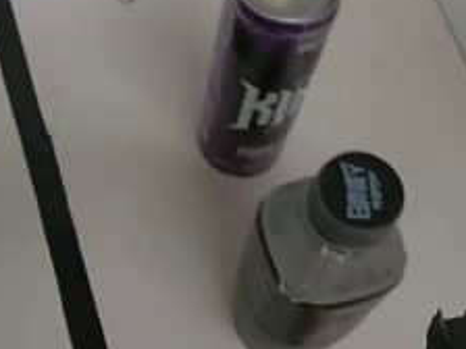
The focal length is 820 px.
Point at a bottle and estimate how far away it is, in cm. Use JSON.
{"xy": [325, 254], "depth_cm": 36.6}
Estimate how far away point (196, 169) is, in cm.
53.2
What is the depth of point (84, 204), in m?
0.51
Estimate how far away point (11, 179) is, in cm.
51.3
